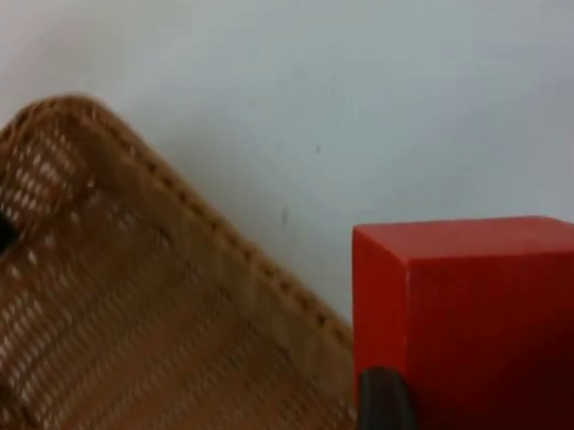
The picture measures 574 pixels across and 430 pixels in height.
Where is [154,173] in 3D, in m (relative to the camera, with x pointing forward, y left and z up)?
(0.372, 0.078, 0.024)

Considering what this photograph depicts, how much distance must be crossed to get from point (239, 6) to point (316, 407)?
1.026 feet

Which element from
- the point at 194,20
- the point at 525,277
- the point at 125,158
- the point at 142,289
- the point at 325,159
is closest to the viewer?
the point at 525,277

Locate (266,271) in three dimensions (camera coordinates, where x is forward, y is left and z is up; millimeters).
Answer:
(360, 12, -32)

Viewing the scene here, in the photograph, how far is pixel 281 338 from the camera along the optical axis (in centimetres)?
40.4

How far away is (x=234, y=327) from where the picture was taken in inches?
16.33

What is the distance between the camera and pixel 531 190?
0.45m

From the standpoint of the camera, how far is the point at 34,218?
16.91 inches

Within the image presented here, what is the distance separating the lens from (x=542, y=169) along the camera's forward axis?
0.45 m

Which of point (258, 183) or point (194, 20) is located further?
point (194, 20)

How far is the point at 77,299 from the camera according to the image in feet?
1.39

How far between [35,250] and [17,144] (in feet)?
0.28

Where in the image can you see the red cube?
(499,338)

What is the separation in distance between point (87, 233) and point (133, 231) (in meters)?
0.03

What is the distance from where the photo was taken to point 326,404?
1.302 ft

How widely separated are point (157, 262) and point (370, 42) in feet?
0.77

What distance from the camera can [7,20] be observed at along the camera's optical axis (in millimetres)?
510

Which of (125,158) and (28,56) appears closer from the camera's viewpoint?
(125,158)
